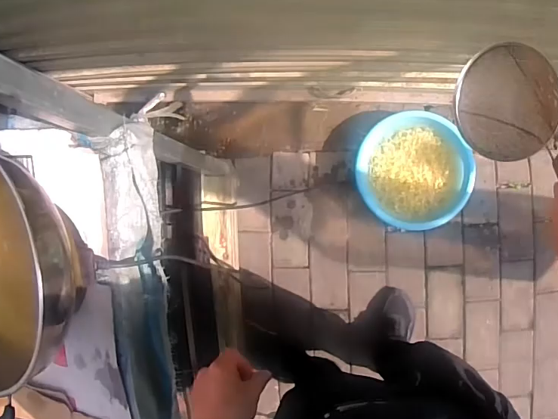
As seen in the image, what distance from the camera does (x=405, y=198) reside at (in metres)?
1.376

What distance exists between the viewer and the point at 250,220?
1.503 m

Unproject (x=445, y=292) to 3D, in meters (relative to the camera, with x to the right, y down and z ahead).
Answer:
(0.522, 0.278, 1.418)

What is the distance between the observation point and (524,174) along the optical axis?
4.410 ft

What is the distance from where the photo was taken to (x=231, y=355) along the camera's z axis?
0.593m

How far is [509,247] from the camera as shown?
4.521ft

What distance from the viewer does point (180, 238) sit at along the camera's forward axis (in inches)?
45.25

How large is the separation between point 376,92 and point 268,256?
0.624 meters

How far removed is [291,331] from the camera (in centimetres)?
153.7

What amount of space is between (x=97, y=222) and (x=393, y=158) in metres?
0.952

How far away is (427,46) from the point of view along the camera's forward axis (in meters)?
0.980

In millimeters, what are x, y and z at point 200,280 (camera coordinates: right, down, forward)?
(-218, 191, 1243)

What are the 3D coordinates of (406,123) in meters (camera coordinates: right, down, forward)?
(0.398, -0.268, 1.397)

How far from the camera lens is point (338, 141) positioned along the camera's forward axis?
4.907 feet

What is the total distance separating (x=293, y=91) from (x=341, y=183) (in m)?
0.326

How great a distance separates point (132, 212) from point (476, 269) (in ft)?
3.695
